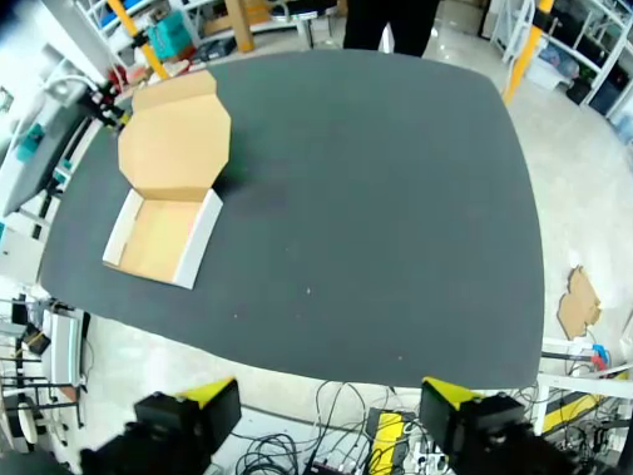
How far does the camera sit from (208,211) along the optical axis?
0.361m

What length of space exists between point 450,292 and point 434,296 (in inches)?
0.94

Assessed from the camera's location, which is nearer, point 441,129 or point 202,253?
point 202,253

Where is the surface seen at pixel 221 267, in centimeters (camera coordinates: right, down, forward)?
(-13.4, 3.9, 35.2)

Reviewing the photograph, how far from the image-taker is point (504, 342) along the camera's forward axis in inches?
10.31

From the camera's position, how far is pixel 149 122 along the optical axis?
1.120 feet

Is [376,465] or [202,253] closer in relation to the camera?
[202,253]

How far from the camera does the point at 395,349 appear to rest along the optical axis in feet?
0.925

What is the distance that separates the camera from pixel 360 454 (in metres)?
0.724

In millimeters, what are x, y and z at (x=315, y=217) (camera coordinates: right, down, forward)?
(-2, -28, 361)

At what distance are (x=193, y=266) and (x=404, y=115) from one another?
427 millimetres

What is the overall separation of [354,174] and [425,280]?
0.182 m

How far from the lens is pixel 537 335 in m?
0.256

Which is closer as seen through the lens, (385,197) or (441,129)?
(385,197)

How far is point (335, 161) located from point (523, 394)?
1247mm

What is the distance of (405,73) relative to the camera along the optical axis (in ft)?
1.577

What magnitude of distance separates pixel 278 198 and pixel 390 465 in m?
1.056

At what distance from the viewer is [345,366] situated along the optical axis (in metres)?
0.282

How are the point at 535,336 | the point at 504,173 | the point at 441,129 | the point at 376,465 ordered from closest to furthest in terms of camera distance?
the point at 535,336 → the point at 504,173 → the point at 441,129 → the point at 376,465

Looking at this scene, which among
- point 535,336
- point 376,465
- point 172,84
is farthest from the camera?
point 376,465

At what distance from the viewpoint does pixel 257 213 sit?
376 mm

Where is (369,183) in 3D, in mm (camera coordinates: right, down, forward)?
(75, -80, 372)

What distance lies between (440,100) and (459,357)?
1.529 feet
